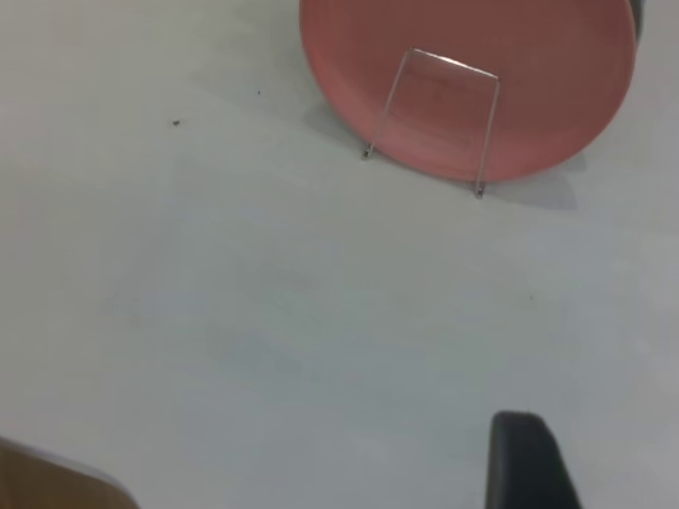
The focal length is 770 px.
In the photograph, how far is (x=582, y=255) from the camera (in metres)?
0.53

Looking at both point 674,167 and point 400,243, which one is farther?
point 674,167

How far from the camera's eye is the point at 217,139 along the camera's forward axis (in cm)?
55.0

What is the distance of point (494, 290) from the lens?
50.3 cm

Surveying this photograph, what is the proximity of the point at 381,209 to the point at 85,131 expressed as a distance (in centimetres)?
21.2

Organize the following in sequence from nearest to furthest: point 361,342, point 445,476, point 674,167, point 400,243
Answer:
point 445,476
point 361,342
point 400,243
point 674,167

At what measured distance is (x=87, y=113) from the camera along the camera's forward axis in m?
0.55

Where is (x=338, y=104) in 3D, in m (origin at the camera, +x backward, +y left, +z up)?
(-0.547, 0.001, 0.105)

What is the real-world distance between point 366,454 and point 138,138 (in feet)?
0.89

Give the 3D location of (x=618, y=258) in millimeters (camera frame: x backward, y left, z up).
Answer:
(-527, -188, -3)

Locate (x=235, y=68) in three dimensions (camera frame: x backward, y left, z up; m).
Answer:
(-0.590, 0.079, 0.141)

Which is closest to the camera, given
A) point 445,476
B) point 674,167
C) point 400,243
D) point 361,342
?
point 445,476

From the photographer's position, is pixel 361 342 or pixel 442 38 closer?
pixel 361 342

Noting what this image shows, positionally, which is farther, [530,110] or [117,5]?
[117,5]

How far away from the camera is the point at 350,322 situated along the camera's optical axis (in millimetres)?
480

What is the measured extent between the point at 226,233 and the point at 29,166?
0.14 meters

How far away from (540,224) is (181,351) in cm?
25.8

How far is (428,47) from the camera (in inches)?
20.80

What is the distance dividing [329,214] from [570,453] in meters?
0.21

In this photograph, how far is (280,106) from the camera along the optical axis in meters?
0.57

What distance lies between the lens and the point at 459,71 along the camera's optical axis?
533 millimetres

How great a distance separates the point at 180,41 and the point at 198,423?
12.15 inches

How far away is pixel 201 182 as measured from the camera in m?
0.53
